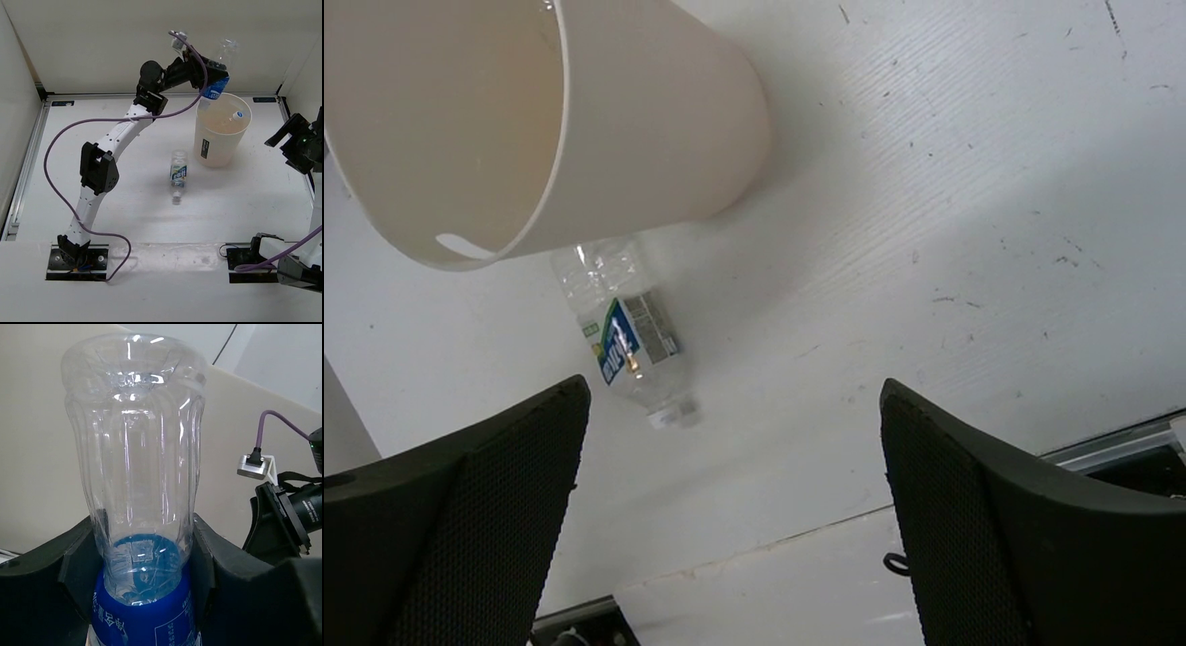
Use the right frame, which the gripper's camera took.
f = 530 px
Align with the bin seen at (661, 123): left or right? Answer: For the bin seen at (661, 123), it's left.
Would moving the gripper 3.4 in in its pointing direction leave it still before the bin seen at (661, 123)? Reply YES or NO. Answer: YES
